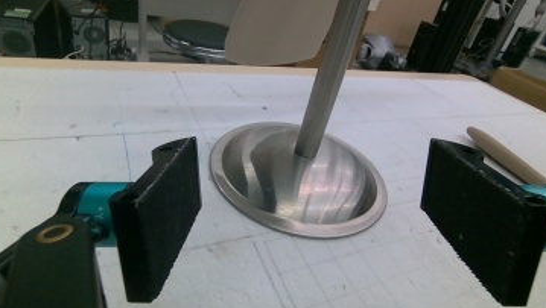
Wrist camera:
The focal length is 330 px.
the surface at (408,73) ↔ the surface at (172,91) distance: 43.0 cm
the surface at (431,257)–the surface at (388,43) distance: 256.4 cm
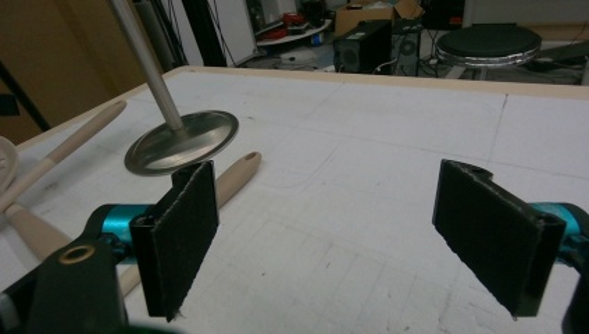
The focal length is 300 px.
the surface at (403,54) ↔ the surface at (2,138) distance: 167.6 cm
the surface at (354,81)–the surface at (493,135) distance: 20.6 cm
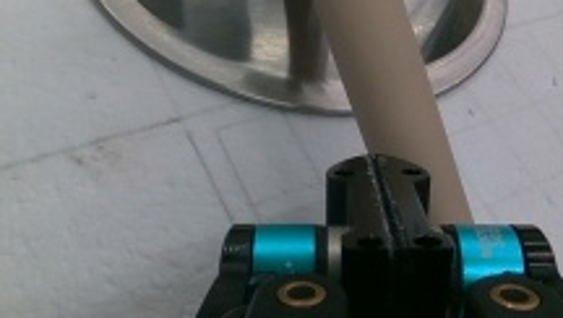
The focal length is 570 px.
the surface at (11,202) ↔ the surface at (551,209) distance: 13.9 cm
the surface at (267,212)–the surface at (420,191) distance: 5.3 cm
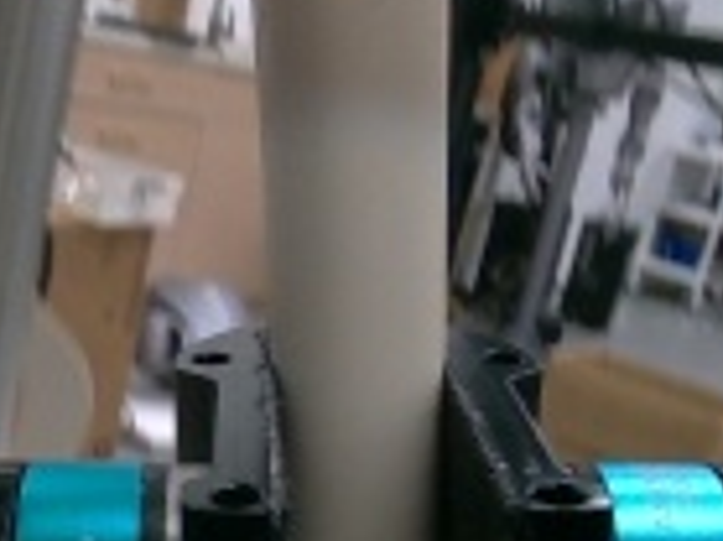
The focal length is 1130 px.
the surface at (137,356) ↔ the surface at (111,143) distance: 72.8 cm
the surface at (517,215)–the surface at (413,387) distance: 423.2 cm
